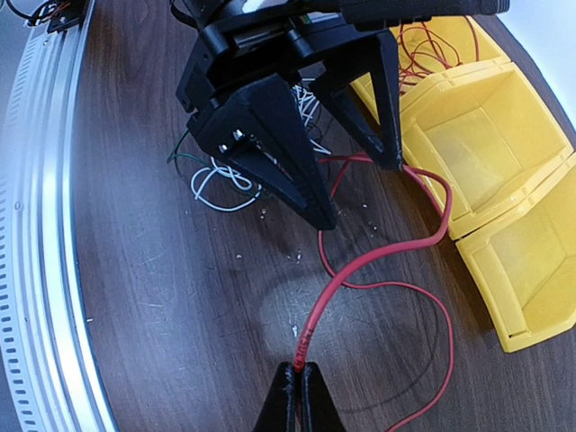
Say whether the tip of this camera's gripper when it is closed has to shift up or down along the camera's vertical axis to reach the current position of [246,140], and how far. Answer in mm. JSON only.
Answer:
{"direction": "up", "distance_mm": 91}

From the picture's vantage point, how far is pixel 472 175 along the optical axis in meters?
0.286

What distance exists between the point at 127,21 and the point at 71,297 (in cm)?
36.8

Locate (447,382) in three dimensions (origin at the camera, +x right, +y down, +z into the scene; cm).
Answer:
(14.3, 15.5, 22.6)

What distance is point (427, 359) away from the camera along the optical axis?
0.762 ft

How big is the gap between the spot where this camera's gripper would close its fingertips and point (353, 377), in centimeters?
16.3

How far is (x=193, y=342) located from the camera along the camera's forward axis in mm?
225

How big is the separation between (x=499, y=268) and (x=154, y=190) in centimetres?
31.3

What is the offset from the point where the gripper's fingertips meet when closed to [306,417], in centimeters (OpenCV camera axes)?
(0.2, -0.5, -2.9)

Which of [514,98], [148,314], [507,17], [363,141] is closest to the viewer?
[363,141]

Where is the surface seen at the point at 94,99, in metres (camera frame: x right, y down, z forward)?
(-0.231, -0.134, 0.287)

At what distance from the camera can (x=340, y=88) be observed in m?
0.175

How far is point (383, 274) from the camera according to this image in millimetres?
253

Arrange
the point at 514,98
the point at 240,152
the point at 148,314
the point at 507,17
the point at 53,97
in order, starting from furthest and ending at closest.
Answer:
the point at 507,17 → the point at 53,97 → the point at 514,98 → the point at 148,314 → the point at 240,152

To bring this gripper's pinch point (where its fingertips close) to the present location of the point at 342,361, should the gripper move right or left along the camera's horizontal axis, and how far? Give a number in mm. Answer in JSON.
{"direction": "right", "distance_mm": 40}

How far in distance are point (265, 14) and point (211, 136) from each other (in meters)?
0.060

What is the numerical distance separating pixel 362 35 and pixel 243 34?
62 millimetres

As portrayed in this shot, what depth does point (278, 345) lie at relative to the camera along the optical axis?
230 mm

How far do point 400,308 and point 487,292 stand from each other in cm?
8.0

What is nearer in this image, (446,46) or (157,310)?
(157,310)

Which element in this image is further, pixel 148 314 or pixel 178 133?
pixel 178 133

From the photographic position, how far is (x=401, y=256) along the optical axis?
259 mm

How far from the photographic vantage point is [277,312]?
0.781ft

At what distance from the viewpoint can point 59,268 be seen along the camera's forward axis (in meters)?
0.230

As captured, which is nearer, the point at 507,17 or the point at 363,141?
the point at 363,141

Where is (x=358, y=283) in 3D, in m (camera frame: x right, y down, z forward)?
(0.056, 0.059, 0.249)

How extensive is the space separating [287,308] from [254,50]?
0.191 meters
